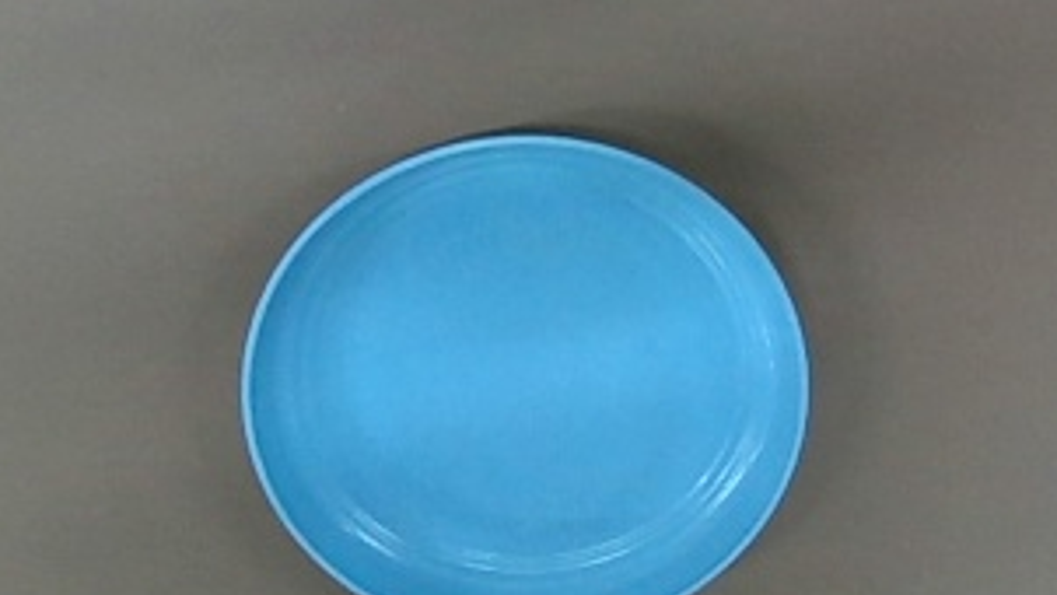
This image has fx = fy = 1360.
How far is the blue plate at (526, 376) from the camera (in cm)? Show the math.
Physical size ≈ 19.5 cm
Edges: (246, 388), (806, 388)
Size in the image = 806 - 246 = 560 px
Depth = focal length · physical size / size in the image = 1360 · 19.5 / 560 = 47.4 cm
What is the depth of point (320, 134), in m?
0.469
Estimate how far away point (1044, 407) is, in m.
0.513
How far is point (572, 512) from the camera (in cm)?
50.6
